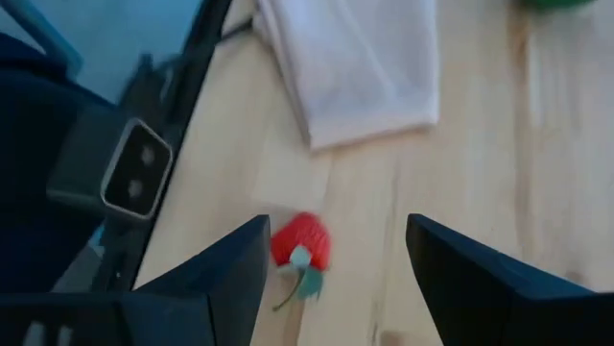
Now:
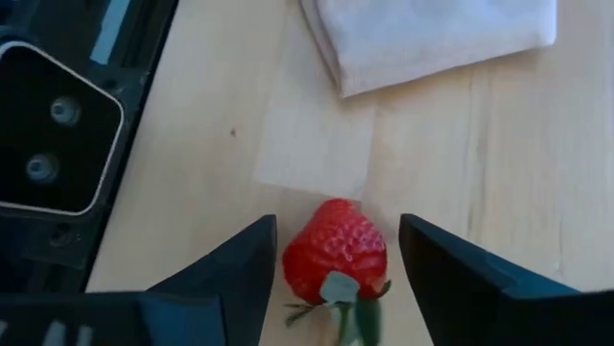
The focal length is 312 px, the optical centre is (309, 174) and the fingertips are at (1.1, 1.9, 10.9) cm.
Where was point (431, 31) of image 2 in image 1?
[366, 108]
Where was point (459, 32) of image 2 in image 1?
[382, 110]
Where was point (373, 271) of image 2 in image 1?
[320, 255]
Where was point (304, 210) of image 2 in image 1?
[283, 217]
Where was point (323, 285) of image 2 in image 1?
[291, 254]
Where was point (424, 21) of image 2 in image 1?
[361, 104]
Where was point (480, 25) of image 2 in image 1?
[393, 110]
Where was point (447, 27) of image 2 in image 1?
[375, 109]
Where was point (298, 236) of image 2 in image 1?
[279, 232]
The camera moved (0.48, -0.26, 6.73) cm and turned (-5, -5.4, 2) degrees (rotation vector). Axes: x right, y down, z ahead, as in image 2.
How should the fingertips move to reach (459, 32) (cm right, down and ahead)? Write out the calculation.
Match in image 1: (382, 110)
Lens distortion: small
Without the rotation = (382, 110) rotated by (5, 5.4, -2) degrees = (413, 76)
Shift in x = 413 - 459 = -46 px
Pixels from centre = 413 - 309 = 104 px
Depth = (focal length * move right - pixels from centre * move ahead) / shift = (312 * 0.48 - 104 * 6.73) / (-46) = (149.76 - 699.92) / (-46) = -550.16 / (-46) = 12.0 cm
Right of the camera = (x - centre x) * depth / focal length = (459 - 309) * 12.0 / 312 = 5.8 cm
Down from the camera = (y - centre y) * depth / focal length = (32 - 174) * 12.0 / 312 = -5.5 cm
Offset = (right, down, depth) - fingertips = (5.8, -5.5, 12.0) - (1.1, 1.9, 10.9) = (4.7, -7.4, 1.1) cm
If I closed now, would that point be between the fingertips? no
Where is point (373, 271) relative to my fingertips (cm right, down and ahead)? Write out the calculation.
Match in image 1: (320, 255)
Lens distortion: small
Without the rotation = (320, 255) rotated by (5, 5.4, -2) degrees = (351, 226)
Shift in y = 226 - 271 = -45 px
Pixels from centre = 226 - 174 = 52 px
Depth = (focal length * move down - pixels from centre * move ahead) / shift = (312 * (-0.26) - 52 * 6.73) / (-45) = (-81.12 - 349.96) / (-45) = -431.08 / (-45) = 9.6 cm
Right of the camera = (x - centre x) * depth / focal length = (373 - 309) * 9.6 / 312 = 2.0 cm
Down from the camera = (y - centre y) * depth / focal length = (271 - 174) * 9.6 / 312 = 3.0 cm
Offset = (right, down, depth) - fingertips = (2.0, 3.0, 9.6) - (1.1, 1.9, 10.9) = (0.9, 1.1, -1.3) cm
If I closed now, would that point be between the fingertips? yes
